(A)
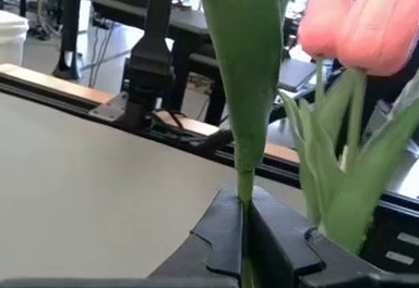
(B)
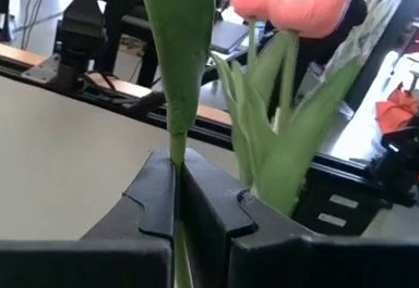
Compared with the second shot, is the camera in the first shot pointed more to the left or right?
left
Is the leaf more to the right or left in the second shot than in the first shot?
left
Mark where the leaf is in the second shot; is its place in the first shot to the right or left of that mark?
right
